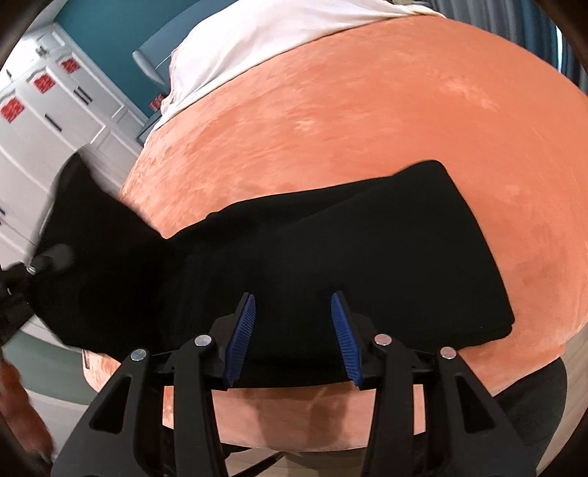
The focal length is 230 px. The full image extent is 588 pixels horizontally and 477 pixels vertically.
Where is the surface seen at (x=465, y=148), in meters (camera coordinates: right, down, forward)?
(0.238, -0.124, 0.223)

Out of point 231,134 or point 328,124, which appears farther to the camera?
point 231,134

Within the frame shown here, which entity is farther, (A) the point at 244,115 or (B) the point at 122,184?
(B) the point at 122,184

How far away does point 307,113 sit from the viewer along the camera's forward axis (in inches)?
15.85

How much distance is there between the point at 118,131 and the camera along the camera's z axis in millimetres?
1269

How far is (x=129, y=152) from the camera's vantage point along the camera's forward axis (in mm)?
1373

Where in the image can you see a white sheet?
(257, 40)

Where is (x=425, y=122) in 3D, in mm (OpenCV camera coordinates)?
(208, -182, 272)

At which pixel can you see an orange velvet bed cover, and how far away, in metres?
(368, 110), 0.336 metres

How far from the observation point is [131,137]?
141.0 centimetres

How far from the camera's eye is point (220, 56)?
0.716 metres

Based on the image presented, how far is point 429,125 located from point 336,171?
17.2cm

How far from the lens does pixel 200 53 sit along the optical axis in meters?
0.759

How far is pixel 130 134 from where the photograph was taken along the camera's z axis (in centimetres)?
140.1

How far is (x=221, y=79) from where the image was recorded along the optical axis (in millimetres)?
779

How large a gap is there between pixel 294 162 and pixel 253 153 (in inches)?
4.30

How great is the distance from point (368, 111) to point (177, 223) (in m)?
0.417

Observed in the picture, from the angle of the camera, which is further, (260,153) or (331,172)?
(260,153)

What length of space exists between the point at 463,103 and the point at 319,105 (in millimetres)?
286
